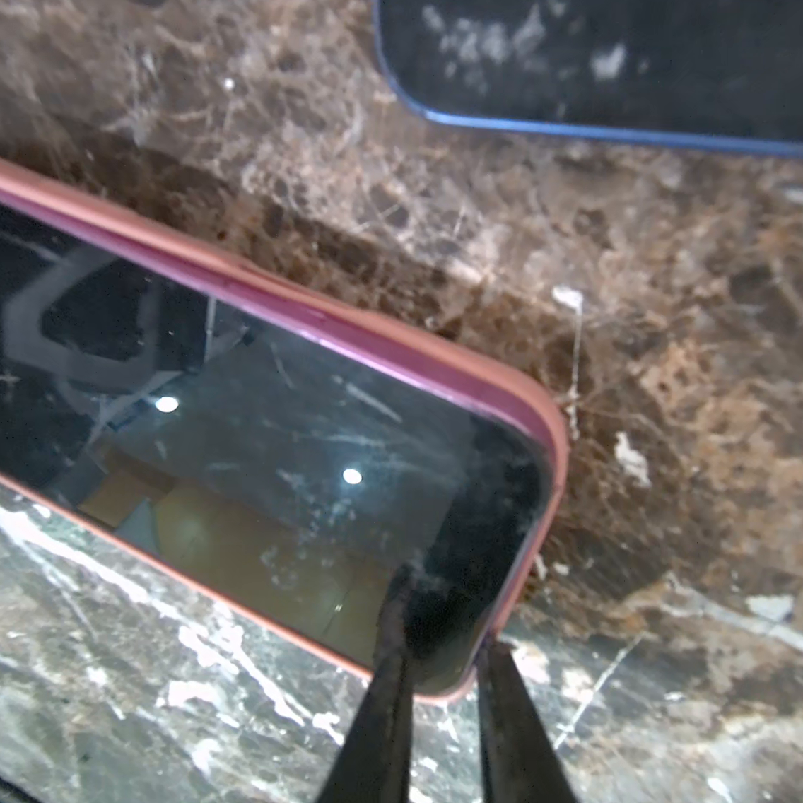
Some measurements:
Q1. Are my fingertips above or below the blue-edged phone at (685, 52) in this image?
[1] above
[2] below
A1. 2

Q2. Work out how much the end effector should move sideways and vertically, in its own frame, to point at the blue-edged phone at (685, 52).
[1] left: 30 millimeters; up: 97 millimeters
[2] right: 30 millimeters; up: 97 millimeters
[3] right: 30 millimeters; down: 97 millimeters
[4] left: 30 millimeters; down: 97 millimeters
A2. 2

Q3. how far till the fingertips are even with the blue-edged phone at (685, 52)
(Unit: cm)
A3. 0.7 centimeters

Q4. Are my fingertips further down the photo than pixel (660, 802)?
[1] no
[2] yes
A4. 1

